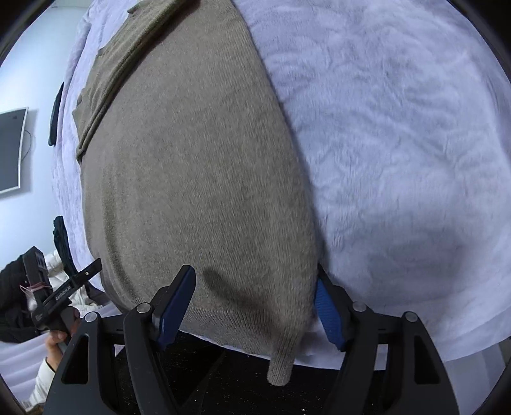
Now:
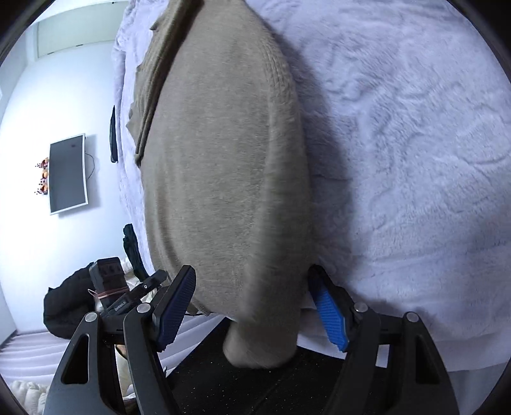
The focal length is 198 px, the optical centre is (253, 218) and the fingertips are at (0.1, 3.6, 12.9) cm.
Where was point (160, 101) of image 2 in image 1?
[118, 98]
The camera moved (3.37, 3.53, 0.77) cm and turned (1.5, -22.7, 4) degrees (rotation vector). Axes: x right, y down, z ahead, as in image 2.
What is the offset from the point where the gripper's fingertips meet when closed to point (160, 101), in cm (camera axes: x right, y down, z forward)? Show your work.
In image 1: (118, 98)
Lens distortion: too large to triangulate
Estimated depth ≈ 22.5 cm
Right of the camera ≈ -13.3 cm
Down from the camera ≈ -17.0 cm
Offset = (right, down, depth) − fingertips = (-13.3, -17.0, 22.5) − (0.1, 3.6, 12.9) = (-13.4, -20.6, 9.6) cm
Between the fingers? no
